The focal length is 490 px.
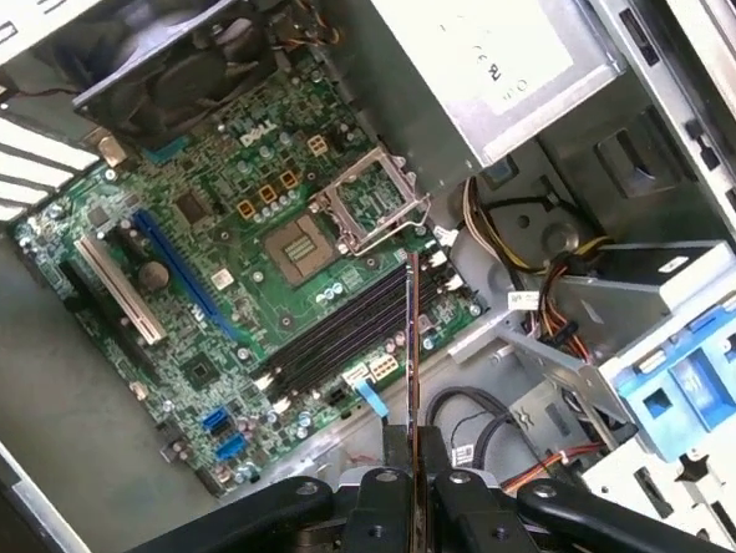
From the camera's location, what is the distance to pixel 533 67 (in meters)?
0.219

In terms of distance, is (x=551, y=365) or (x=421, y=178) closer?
(x=551, y=365)

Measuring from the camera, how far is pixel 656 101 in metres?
0.214

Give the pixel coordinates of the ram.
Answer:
(411, 360)

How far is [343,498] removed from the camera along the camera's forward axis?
0.114m

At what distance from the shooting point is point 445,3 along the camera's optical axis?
0.215 meters

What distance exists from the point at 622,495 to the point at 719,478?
4.9 centimetres

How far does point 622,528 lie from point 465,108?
17.6 centimetres

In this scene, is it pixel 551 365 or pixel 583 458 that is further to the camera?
pixel 583 458

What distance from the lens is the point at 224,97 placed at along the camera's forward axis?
296 mm

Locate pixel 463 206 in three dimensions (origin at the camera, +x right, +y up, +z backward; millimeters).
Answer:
(69, 50, -354)

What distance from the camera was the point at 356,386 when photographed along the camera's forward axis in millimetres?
347

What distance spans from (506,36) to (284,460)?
31.3 centimetres

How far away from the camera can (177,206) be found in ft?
1.153

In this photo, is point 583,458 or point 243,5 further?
point 583,458

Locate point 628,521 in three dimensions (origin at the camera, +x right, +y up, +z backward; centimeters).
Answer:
(5.1, -4.8, -9.3)

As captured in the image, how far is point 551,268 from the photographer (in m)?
0.330

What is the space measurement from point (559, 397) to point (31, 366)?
1.088 feet
